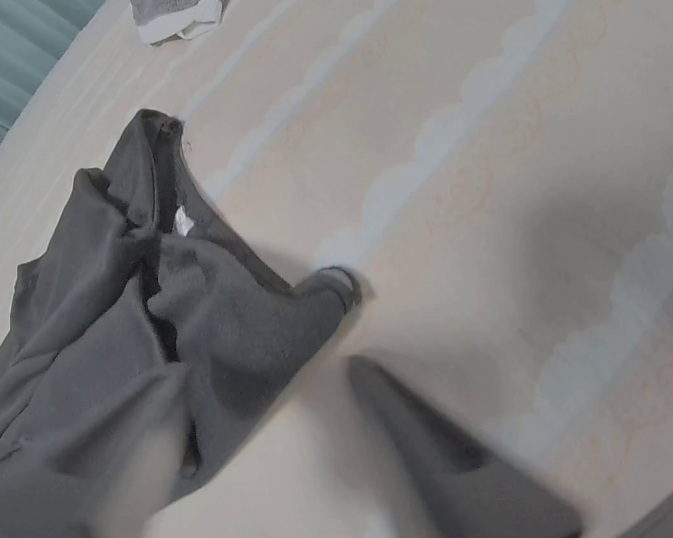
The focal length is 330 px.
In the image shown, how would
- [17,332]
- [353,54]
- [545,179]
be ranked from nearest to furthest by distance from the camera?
[545,179], [353,54], [17,332]

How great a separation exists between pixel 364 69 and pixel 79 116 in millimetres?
393

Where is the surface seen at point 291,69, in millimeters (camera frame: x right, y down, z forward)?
(-20, -105, 155)

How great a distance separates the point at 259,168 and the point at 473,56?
103 mm

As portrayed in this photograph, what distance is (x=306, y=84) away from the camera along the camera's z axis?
5.81 inches

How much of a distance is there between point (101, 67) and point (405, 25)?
451 millimetres

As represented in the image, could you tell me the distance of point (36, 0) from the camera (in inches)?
25.42

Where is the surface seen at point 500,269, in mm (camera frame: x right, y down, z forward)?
(46, 1, 94)

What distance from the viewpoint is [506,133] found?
0.333 feet

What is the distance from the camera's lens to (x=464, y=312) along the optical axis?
0.313 feet

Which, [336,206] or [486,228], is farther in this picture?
[336,206]

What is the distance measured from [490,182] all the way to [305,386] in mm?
88

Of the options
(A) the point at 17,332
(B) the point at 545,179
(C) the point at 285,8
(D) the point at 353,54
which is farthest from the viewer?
(A) the point at 17,332

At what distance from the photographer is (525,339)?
86 millimetres

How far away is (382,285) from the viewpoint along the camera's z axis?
0.354 feet

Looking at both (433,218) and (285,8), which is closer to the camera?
(433,218)

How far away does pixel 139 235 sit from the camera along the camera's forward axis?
16.3 cm

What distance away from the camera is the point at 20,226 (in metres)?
0.294

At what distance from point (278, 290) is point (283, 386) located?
37 millimetres

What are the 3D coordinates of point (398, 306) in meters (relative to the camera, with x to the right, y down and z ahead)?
(0.019, 0.011, 0.104)

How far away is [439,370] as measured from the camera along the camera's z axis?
3.70 inches

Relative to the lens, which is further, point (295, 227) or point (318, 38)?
point (318, 38)

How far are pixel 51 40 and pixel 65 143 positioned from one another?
1185 millimetres
